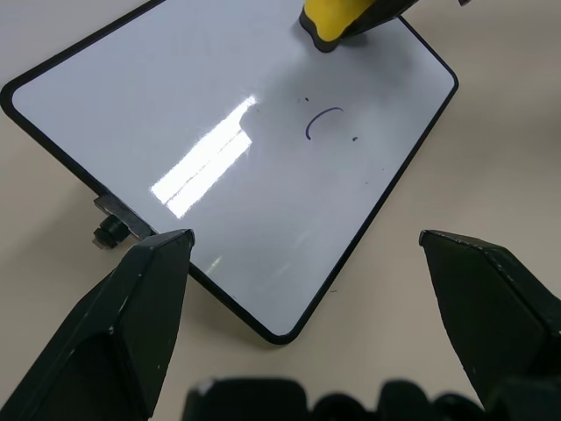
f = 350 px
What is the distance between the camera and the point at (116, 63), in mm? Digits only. 170
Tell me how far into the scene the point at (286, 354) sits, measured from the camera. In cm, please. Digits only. 19.6
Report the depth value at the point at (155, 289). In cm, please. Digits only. 7.4
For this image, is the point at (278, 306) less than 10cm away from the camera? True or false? false
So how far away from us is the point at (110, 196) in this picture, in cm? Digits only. 15.3
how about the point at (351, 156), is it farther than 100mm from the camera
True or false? true
